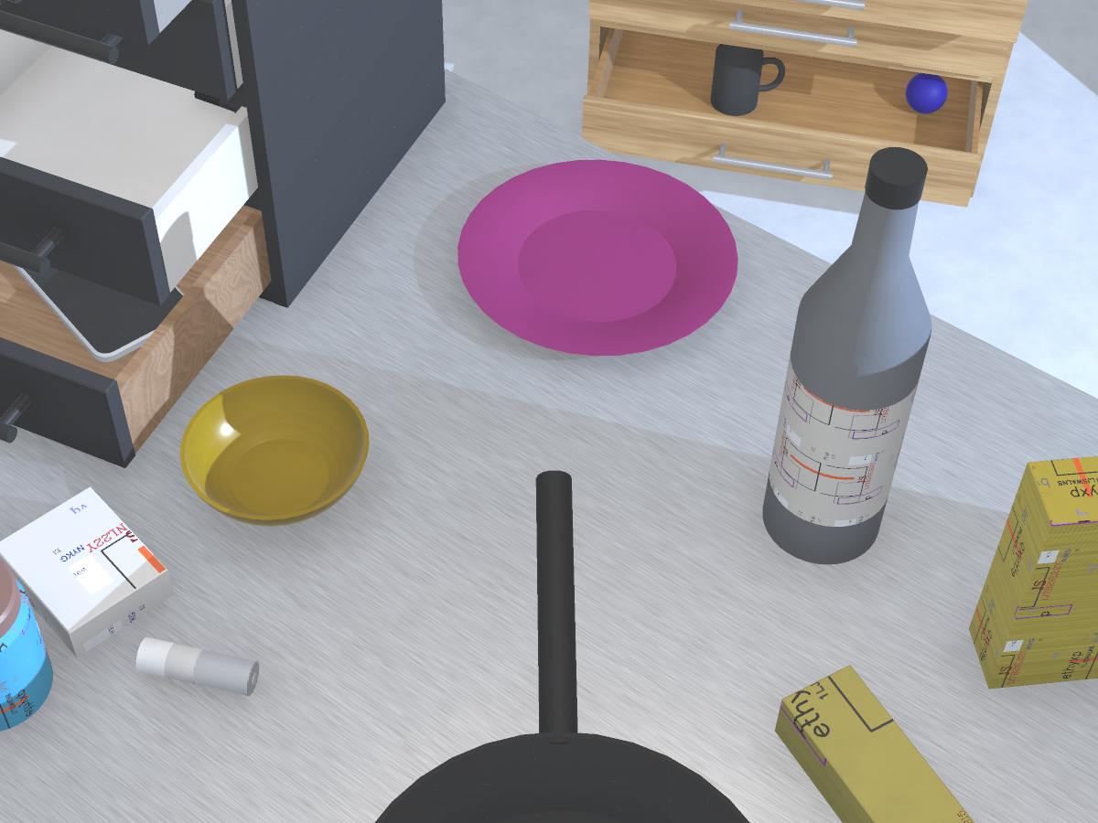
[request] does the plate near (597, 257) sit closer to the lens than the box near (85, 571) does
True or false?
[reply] false
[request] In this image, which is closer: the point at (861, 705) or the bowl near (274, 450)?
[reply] the point at (861, 705)
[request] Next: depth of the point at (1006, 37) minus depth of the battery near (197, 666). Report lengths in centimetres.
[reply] about 116.1 cm
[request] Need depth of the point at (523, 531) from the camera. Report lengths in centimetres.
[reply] about 113.4 cm
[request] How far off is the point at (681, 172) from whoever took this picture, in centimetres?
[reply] about 271.1 cm
